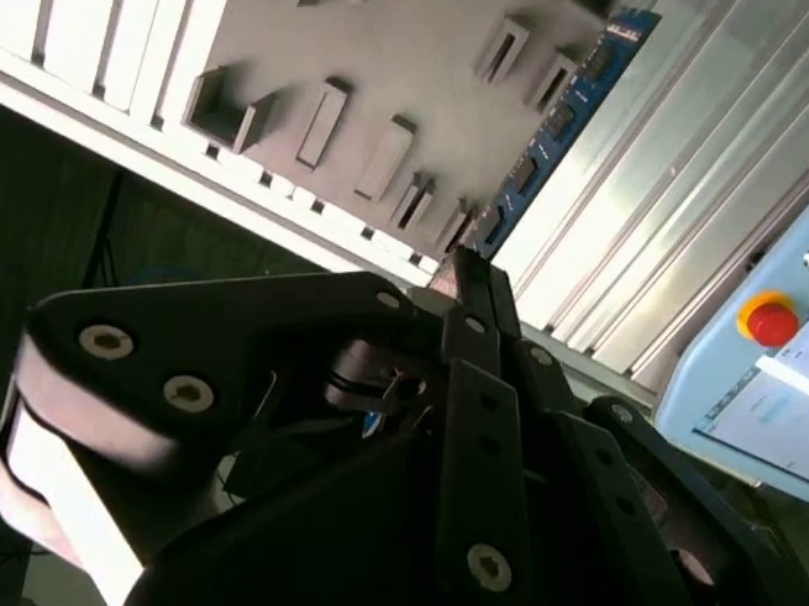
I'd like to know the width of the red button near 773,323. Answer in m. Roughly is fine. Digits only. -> 0.03
